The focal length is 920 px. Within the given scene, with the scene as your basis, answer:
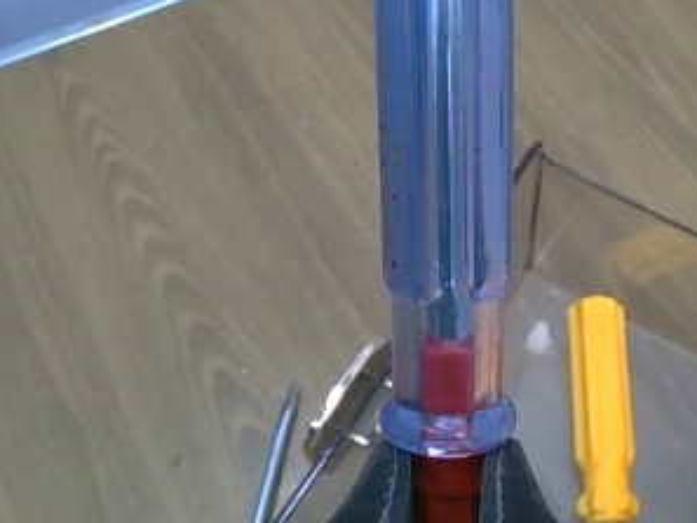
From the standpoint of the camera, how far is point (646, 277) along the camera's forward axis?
0.255 meters

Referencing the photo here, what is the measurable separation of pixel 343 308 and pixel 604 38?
192 mm

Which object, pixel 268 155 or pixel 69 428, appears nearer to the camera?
pixel 69 428

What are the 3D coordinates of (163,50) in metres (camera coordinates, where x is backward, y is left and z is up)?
(-0.467, 0.086, 0.100)

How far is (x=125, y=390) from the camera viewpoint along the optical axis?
378 mm

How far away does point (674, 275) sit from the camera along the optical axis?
24.7 cm

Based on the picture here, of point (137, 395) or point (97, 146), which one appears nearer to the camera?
point (137, 395)

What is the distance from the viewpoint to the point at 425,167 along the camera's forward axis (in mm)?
121

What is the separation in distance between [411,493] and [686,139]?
0.343m

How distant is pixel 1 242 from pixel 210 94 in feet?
0.370

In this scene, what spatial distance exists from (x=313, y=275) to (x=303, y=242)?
0.66 inches

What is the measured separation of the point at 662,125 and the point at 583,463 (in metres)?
0.228

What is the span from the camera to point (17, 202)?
1.405 feet

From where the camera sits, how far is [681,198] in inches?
15.71

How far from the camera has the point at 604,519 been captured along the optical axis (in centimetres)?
23.8

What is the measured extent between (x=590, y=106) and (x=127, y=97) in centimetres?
21.5

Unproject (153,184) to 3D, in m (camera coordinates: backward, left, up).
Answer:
(-0.427, 0.084, 0.033)

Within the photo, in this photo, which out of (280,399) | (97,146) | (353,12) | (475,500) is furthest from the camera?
(353,12)

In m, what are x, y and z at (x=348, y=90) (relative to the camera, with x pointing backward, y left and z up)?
(-0.445, -0.001, 0.080)

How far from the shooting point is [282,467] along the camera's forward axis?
35.5cm

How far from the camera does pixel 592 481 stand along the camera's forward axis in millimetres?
241

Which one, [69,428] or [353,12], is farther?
[353,12]

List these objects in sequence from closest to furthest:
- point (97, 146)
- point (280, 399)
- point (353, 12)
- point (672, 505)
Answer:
point (672, 505)
point (280, 399)
point (97, 146)
point (353, 12)
